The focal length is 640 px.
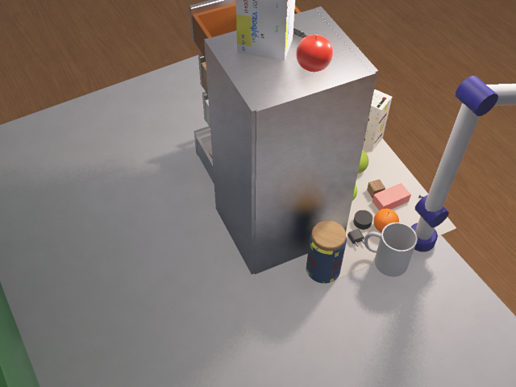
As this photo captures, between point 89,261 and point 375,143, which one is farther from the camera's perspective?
point 375,143

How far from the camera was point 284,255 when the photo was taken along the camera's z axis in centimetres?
155.1

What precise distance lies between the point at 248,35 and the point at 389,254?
61.9cm

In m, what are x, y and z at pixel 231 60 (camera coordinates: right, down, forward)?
(-0.050, -0.251, 1.216)

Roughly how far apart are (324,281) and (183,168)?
51.8cm

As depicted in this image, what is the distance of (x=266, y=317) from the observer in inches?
58.42

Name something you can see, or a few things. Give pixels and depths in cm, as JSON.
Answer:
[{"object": "block", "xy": [391, 197], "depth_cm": 166.7}, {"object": "cap", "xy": [363, 219], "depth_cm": 163.4}]

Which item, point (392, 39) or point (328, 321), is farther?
point (392, 39)

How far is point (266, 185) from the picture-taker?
4.287 feet

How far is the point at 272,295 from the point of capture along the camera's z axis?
152.0 centimetres

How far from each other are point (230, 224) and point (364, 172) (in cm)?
42.3

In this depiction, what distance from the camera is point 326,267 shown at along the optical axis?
1.477 m

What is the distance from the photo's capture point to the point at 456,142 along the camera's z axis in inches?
51.93

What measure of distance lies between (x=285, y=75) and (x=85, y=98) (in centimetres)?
94.1

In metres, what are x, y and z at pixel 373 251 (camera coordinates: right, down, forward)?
(0.282, 0.143, 1.567)

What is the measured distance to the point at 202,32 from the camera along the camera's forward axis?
1334mm

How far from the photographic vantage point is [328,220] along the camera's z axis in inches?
59.84
